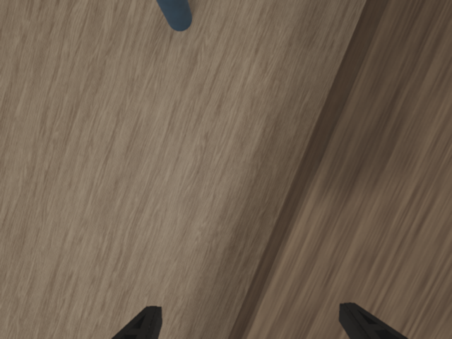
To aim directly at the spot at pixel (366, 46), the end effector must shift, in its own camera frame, up.
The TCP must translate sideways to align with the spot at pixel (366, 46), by 0.066 m right.
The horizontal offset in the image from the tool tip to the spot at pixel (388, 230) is 0.087 m right.
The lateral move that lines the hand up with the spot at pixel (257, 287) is 0.013 m right.
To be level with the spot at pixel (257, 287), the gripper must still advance 0.080 m.
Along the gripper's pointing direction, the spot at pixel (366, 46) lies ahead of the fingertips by 0.067 m.
